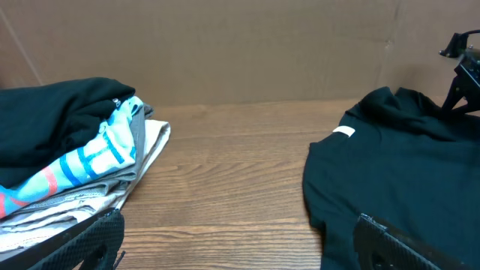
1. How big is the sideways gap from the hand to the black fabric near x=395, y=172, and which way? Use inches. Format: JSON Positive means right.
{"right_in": 9.2}
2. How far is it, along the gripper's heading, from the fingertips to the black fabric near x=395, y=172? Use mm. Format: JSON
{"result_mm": 232}
